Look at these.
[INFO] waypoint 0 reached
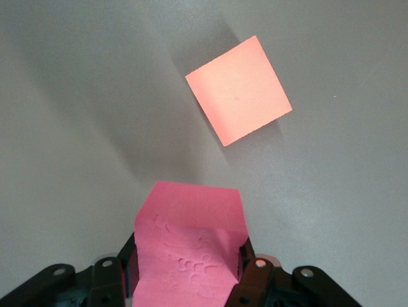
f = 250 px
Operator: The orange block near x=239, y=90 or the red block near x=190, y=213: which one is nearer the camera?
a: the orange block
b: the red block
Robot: b
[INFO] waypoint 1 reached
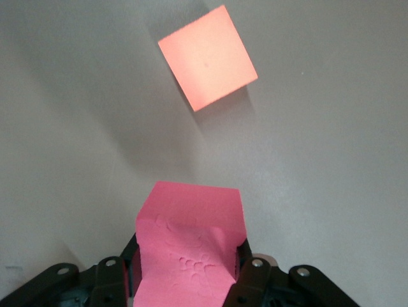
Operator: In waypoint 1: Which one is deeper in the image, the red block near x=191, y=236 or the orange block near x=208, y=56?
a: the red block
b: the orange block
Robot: b
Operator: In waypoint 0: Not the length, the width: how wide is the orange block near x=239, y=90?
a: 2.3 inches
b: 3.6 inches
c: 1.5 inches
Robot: a
